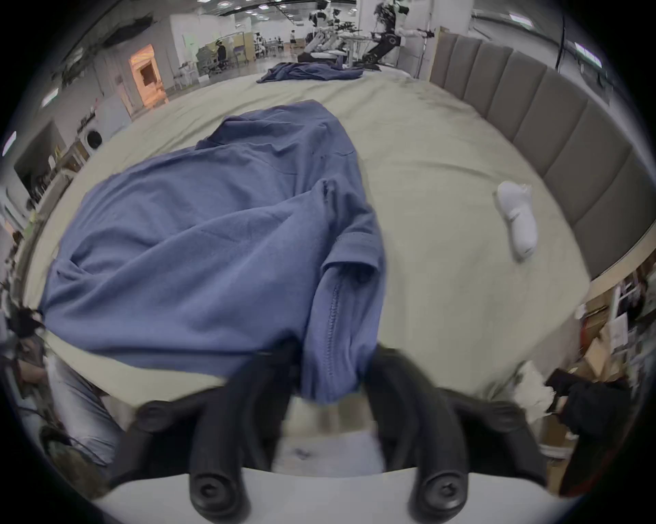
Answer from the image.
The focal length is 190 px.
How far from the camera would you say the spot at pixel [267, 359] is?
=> roughly 3.2 inches
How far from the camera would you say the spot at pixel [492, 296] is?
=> roughly 5.5 inches
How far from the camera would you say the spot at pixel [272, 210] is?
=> roughly 5.8 inches
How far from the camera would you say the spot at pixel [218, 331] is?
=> roughly 4.2 inches
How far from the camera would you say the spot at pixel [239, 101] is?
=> roughly 13.3 inches
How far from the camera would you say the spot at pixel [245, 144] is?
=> roughly 8.0 inches
